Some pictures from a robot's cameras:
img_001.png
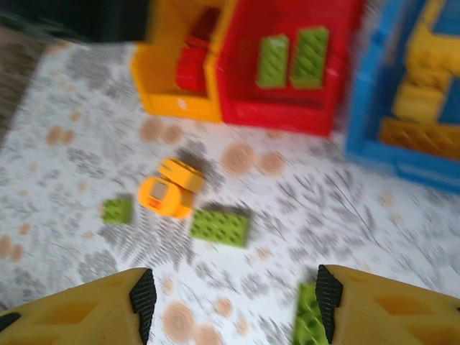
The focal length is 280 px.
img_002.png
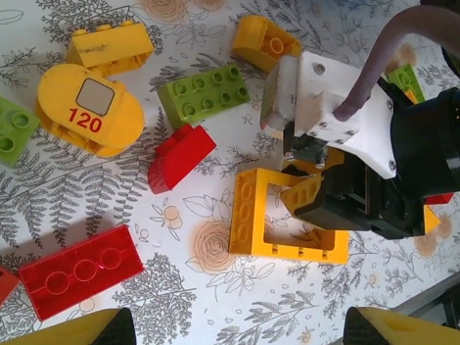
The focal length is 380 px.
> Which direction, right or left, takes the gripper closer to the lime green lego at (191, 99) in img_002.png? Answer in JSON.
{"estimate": "left"}
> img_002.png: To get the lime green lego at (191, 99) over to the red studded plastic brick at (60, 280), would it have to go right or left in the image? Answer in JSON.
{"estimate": "left"}
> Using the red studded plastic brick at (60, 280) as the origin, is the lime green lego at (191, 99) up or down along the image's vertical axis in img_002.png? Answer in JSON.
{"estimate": "up"}
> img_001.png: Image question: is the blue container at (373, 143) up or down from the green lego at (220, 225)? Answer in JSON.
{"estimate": "up"}
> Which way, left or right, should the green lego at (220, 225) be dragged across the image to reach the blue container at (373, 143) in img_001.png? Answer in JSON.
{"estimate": "right"}
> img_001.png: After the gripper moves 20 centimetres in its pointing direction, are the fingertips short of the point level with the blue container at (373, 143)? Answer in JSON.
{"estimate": false}
